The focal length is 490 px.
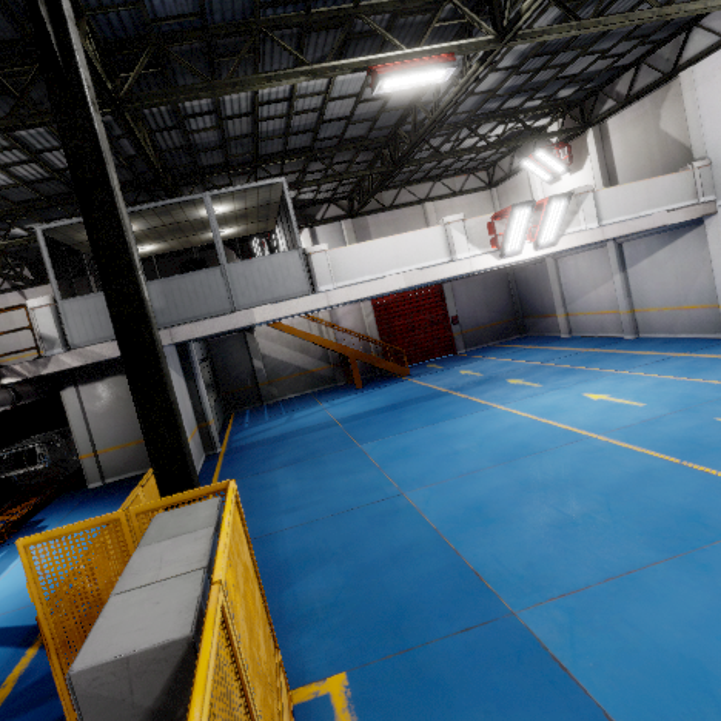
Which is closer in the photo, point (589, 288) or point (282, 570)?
point (282, 570)

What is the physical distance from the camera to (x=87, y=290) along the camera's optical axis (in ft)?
73.4

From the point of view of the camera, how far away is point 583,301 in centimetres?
2192

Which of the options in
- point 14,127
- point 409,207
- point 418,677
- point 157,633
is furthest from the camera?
point 409,207

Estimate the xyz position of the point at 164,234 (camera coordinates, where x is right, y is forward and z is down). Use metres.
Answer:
(-6.02, 14.67, -3.83)

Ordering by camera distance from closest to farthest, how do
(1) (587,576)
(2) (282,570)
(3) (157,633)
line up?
(3) (157,633) < (1) (587,576) < (2) (282,570)

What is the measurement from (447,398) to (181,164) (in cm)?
1127

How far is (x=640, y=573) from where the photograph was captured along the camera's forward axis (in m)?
5.66

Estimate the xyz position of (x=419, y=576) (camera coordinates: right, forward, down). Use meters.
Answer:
(0.75, 6.49, 2.81)

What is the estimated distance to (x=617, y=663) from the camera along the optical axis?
4517mm

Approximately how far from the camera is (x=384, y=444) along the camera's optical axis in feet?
42.1

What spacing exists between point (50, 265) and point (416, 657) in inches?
446

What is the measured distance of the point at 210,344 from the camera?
23.7 metres

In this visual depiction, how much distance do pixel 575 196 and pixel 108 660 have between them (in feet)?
49.0

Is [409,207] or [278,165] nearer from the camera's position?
[278,165]

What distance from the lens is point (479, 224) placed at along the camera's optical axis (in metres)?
13.5

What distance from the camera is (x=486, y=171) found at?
26.2 metres

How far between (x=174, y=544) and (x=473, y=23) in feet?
38.6

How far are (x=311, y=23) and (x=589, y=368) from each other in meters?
12.5

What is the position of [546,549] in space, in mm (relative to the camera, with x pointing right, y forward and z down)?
(2367, 6517, 2428)

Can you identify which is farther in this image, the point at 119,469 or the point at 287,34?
the point at 119,469

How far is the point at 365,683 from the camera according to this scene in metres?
4.86

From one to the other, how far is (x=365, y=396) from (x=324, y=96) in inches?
441
